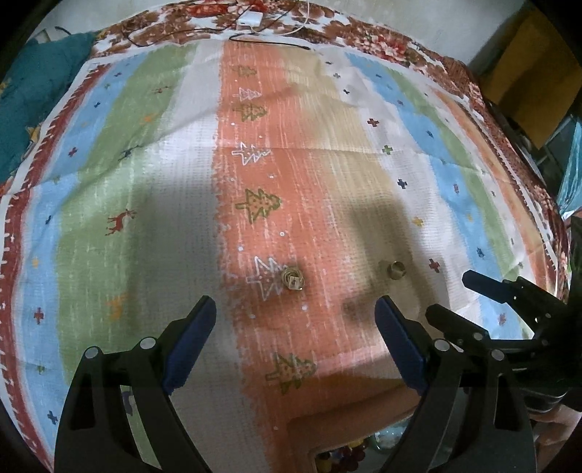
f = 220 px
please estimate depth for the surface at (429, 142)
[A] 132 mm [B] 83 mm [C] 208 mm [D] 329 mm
[D]
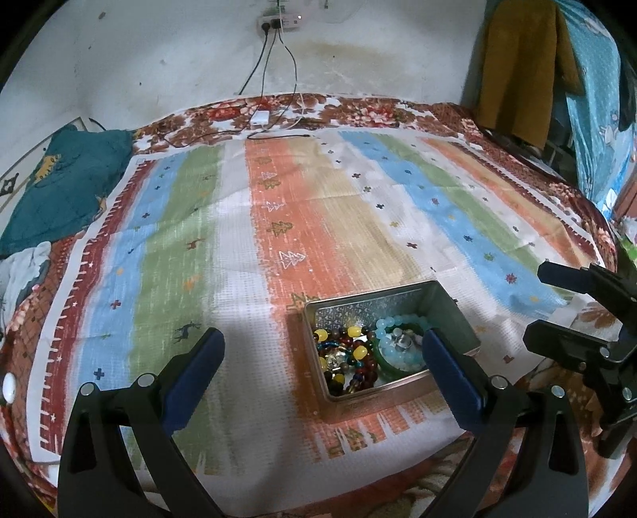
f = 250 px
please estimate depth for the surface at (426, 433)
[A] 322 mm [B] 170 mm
[B]
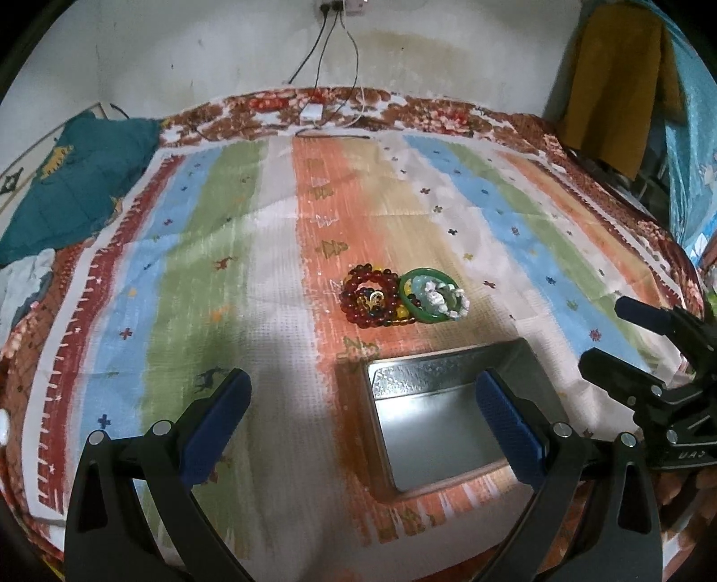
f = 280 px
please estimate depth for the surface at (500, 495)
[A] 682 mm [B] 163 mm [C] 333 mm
[B]
